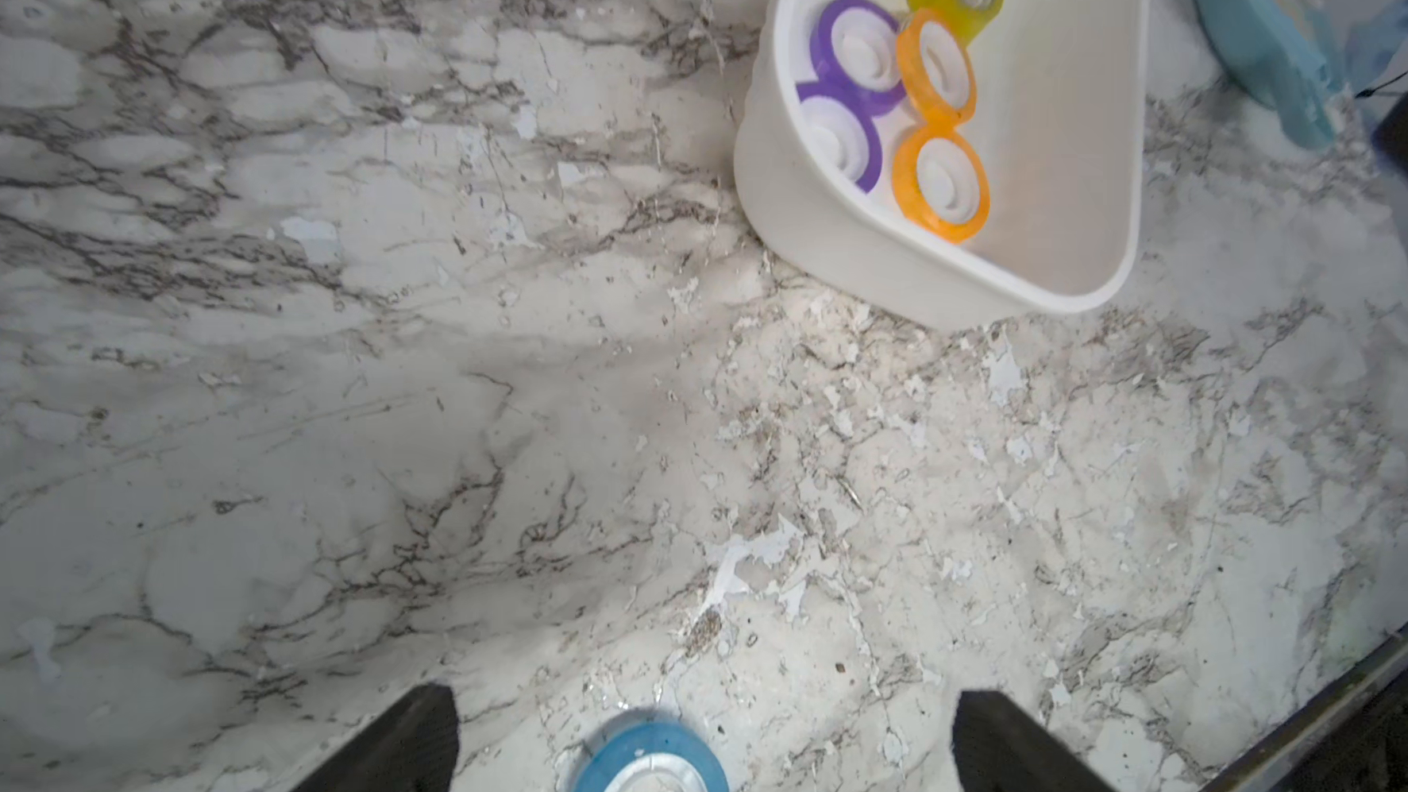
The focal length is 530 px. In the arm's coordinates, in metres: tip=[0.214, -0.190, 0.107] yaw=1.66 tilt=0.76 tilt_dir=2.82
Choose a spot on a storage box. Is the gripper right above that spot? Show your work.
Storage box: at (1063, 133)
Going straight down, the gripper lands at: (603, 628)
Offset right in the image: about 0.186 m
Offset up in the image: about 0.192 m
Image right, in the arm's axes = (cos(yaw), sin(yaw)) = (cos(1.66), sin(1.66)) = (-0.089, 0.996)
Image up, in the arm's axes = (-sin(yaw), cos(yaw)) = (-0.996, -0.089)
Move = offset right * image right + offset up * image up = 0.186 * (-0.089, 0.996) + 0.192 * (-0.996, -0.089) = (-0.208, 0.168) m
Target = tip + move = (0.214, -0.190) + (-0.208, 0.168) = (0.006, -0.022) m
Distance to move = sqrt((-0.208)^2 + 0.168^2) = 0.267 m
Lined up (within 0.02 m)? 0.267 >= 0.02, so no
